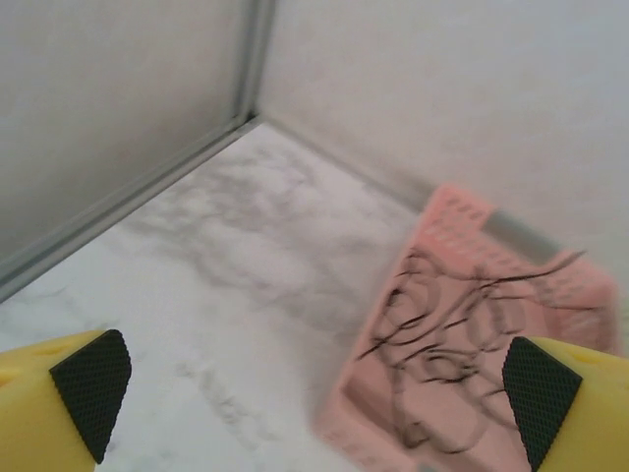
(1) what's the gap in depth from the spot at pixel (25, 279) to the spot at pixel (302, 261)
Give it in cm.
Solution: Around 9.0 centimeters
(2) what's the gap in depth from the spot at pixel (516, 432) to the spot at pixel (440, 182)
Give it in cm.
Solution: Around 15.9 centimeters
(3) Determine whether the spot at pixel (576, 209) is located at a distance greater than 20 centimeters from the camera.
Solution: Yes
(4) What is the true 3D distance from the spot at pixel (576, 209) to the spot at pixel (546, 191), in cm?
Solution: Around 3.9 centimeters
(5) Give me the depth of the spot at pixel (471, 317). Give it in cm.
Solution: Around 41.4 centimeters
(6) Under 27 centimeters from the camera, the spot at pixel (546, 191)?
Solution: No
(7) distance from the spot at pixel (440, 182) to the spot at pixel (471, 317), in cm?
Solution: Around 18.1 centimeters
